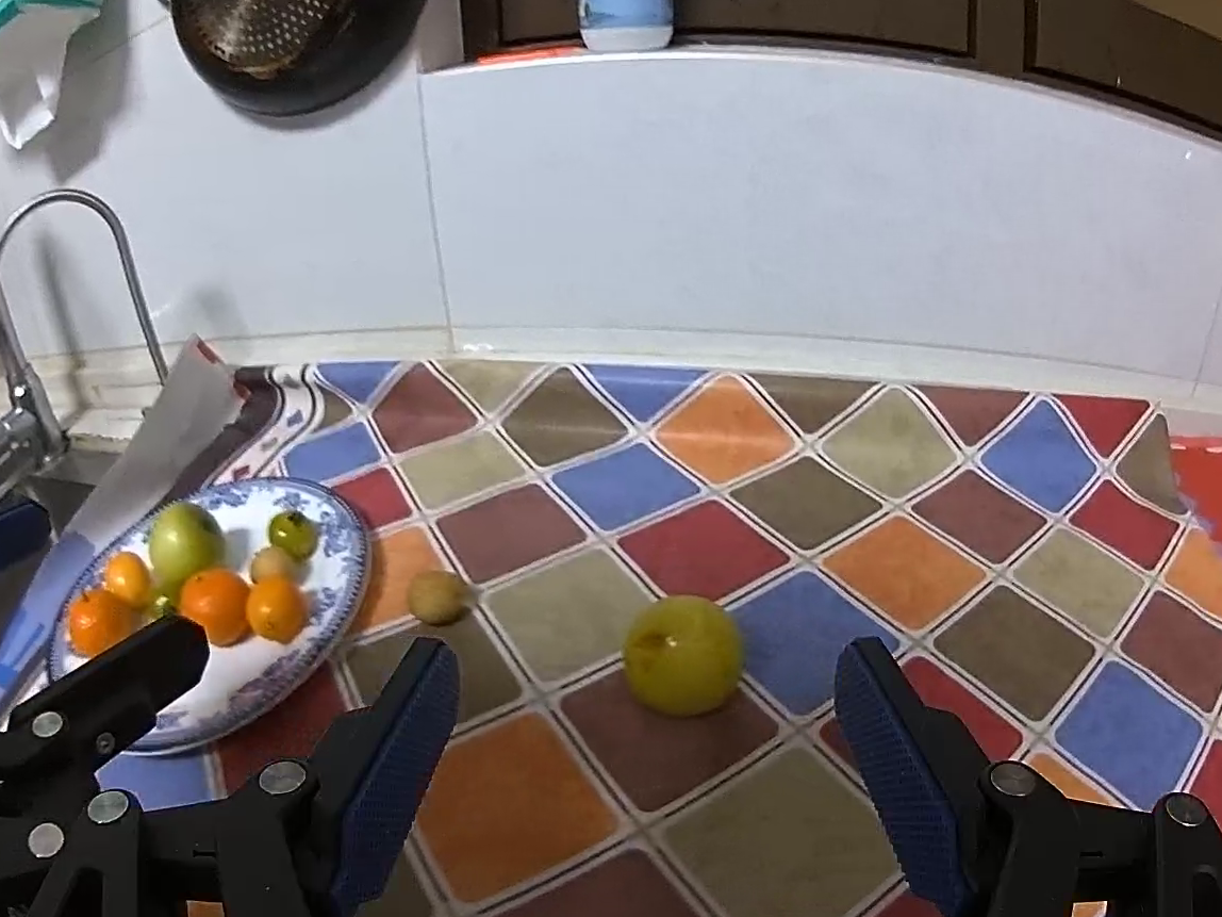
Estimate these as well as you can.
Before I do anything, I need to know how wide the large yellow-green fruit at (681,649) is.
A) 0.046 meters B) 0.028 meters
A
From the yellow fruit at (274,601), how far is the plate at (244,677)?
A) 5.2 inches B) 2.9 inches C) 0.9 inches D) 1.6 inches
D
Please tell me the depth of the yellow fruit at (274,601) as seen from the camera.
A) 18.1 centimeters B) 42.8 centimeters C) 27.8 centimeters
C
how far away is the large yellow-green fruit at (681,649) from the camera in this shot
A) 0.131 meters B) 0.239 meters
B
